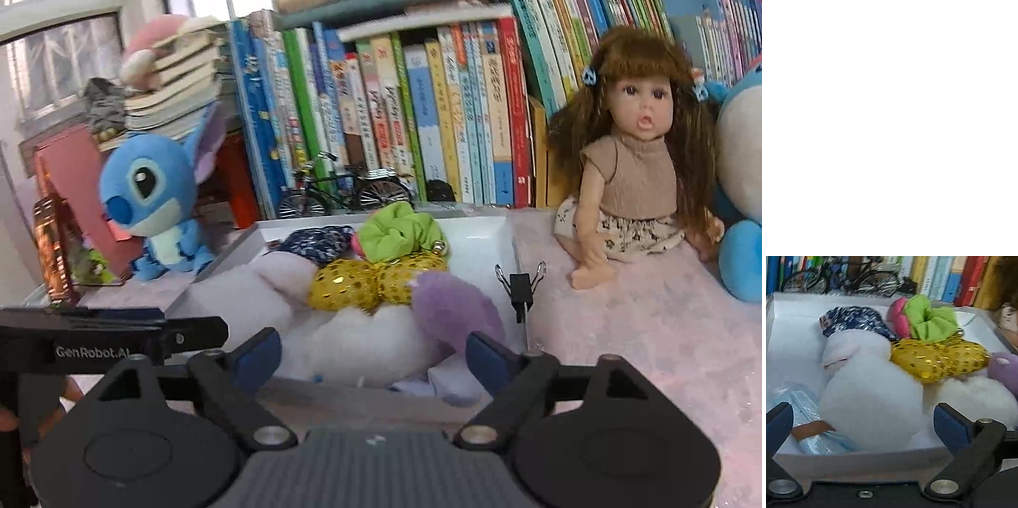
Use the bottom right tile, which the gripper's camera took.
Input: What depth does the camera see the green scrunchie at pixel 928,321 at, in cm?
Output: 31.5 cm
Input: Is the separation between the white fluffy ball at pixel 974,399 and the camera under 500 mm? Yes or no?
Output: yes
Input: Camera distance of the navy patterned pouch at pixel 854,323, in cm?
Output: 26.6 cm
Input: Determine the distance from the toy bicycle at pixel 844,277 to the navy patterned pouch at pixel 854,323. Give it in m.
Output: 0.154 m
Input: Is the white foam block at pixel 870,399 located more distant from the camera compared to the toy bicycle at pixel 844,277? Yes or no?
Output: no
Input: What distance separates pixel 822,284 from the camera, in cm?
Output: 35.6 cm
